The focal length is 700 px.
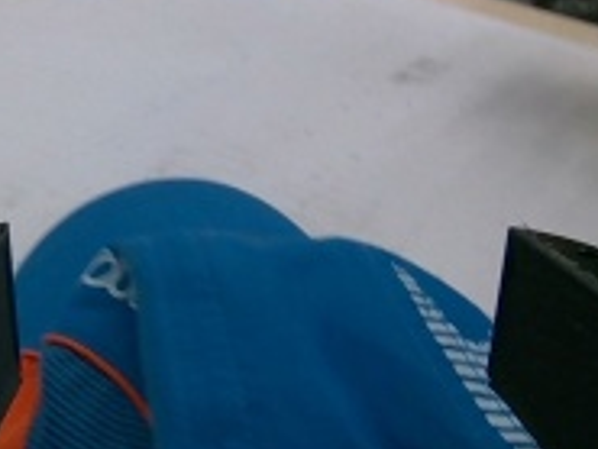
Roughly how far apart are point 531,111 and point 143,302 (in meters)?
0.363

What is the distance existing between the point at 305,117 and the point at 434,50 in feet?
0.509

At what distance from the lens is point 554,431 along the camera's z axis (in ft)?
0.313

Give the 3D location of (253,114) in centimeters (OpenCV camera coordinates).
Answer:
(-2.8, -6.3, 40.8)

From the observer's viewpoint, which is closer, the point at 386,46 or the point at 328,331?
the point at 328,331

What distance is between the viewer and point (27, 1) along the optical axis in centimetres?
49.2

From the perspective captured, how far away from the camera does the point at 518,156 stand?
16.42 inches

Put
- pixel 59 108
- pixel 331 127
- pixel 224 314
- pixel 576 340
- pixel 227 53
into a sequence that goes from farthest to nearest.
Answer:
pixel 227 53 > pixel 331 127 > pixel 59 108 > pixel 224 314 > pixel 576 340

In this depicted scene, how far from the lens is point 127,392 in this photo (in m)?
0.162

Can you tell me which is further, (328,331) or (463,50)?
(463,50)

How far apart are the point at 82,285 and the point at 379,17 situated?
0.425 meters

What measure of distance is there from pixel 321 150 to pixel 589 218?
0.138m

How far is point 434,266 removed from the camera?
0.323 meters

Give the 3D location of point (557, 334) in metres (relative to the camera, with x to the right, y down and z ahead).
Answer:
(0.032, 0.014, 0.095)

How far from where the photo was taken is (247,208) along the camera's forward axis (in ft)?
0.936

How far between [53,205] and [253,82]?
0.569ft

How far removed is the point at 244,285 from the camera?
169 mm

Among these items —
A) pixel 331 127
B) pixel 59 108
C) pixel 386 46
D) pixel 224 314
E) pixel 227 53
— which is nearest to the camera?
pixel 224 314

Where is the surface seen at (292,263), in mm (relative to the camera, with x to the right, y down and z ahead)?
(-2, 10, 178)

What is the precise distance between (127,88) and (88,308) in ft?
0.831

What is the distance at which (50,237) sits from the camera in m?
0.272

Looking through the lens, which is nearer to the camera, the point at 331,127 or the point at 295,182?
the point at 295,182

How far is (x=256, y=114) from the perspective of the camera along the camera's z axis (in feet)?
1.341
